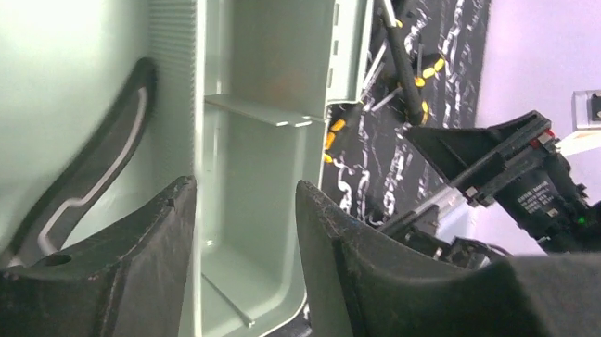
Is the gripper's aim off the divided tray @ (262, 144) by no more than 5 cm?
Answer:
no
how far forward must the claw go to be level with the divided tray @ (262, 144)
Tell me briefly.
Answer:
12.5 cm from the fingertips.
